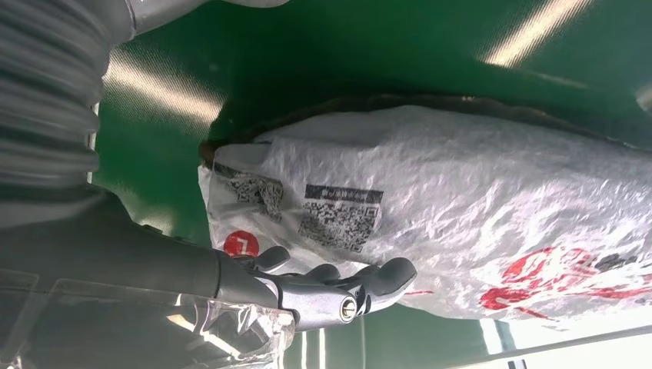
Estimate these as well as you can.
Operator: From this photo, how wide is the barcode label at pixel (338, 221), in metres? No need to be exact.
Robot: Just about 0.02 metres.
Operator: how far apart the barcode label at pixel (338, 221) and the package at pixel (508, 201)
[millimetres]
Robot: Estimated: 44 millimetres.
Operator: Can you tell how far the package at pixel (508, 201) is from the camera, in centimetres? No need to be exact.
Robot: It's roughly 8 centimetres from the lens.
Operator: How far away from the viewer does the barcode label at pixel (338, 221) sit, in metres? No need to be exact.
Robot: Depth: 0.09 metres.
